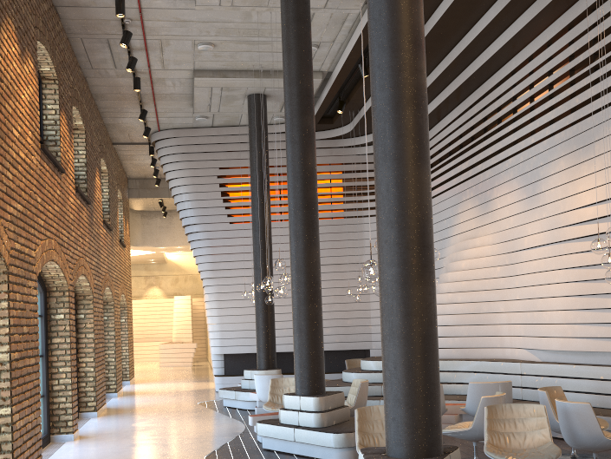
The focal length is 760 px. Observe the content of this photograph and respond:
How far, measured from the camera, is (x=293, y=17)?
964 centimetres

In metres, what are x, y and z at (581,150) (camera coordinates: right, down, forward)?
(3.39, -0.96, 9.48)

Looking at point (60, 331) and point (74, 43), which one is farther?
point (74, 43)

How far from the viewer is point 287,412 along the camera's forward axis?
30.1ft

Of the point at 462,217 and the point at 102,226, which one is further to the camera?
the point at 102,226

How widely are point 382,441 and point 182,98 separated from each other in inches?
398

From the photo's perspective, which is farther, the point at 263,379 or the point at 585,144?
the point at 263,379

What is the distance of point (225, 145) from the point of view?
58.6 ft

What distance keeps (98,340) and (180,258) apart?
23912 mm

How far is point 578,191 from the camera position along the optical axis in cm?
955

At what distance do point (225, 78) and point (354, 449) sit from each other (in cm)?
784

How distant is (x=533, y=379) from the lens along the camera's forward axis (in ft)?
34.2

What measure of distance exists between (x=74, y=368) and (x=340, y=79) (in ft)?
22.6

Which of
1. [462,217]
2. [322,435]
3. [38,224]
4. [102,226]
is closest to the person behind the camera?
[322,435]

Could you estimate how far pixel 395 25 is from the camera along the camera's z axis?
5.10 m

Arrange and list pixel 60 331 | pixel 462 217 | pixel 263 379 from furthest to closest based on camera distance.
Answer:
pixel 462 217, pixel 263 379, pixel 60 331

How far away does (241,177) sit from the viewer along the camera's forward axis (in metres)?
19.3

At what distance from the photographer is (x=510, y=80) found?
38.8ft

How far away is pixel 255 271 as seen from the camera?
14649 millimetres

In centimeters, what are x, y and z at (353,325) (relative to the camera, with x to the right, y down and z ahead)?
(109, 221, 1740)

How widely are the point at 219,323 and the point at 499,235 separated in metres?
8.06

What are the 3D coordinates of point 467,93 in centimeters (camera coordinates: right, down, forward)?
(279, -232, 1340)

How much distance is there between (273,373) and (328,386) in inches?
94.3
